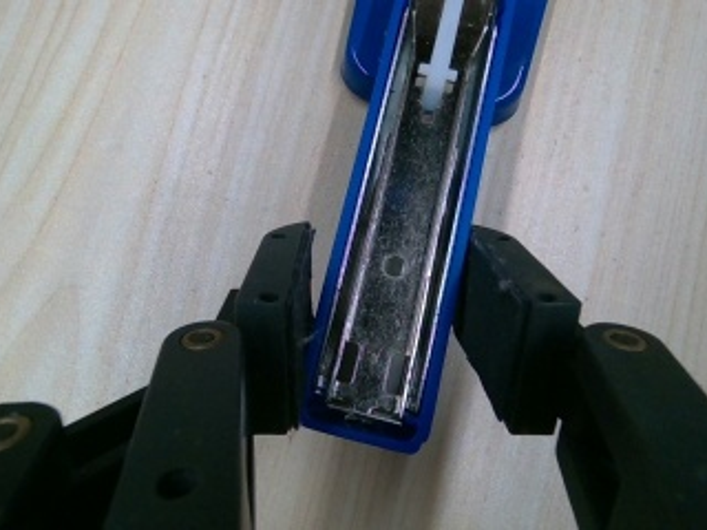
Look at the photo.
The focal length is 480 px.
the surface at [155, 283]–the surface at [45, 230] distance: 3.4 cm.
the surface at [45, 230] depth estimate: 12.9 cm.
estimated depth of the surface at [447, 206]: 9.4 cm.
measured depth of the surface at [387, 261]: 9.5 cm.
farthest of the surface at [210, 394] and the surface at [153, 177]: The surface at [153, 177].
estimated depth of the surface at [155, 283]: 12.7 cm.
